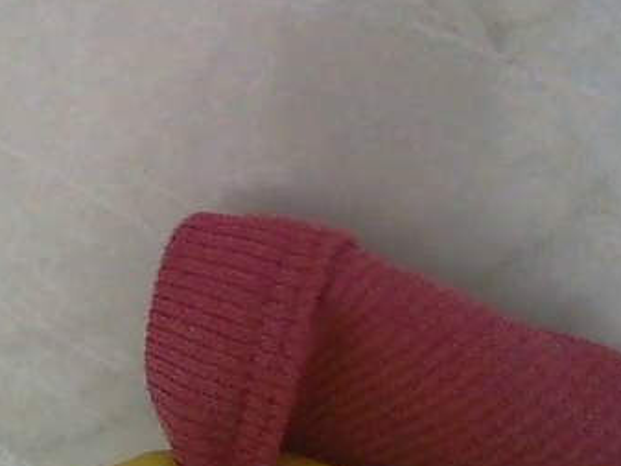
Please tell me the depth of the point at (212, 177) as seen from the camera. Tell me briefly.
The depth is 3.8 inches.
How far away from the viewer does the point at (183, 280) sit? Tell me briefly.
Looks like 3.4 inches.
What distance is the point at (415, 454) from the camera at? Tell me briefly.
The point at (415, 454) sits about 3.4 inches away.
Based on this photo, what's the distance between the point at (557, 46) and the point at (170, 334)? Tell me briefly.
roughly 2.3 inches
